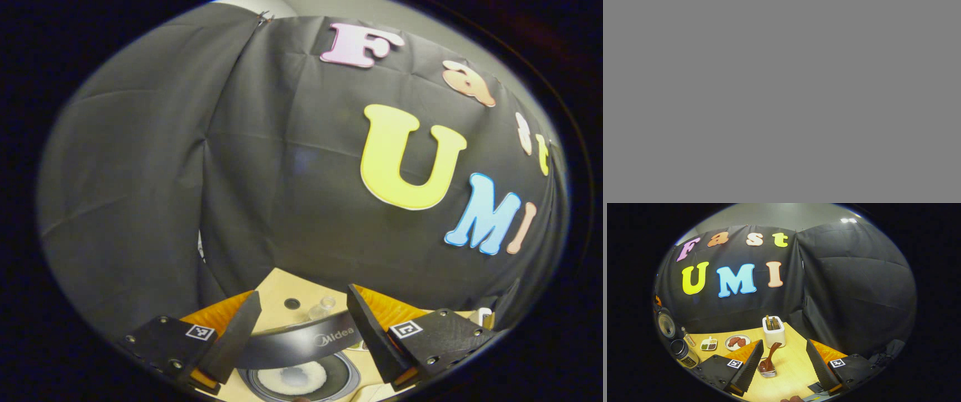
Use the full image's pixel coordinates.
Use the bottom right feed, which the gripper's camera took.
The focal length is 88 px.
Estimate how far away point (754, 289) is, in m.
0.802
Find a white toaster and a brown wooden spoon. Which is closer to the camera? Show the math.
White toaster: pixel (773, 332), depth ≈ 47.4 cm
Brown wooden spoon: pixel (771, 355), depth ≈ 31.4 cm
Comparison: 31.4 < 47.4
Closer to the camera: brown wooden spoon
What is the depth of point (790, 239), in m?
0.894
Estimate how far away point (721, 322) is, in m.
0.660
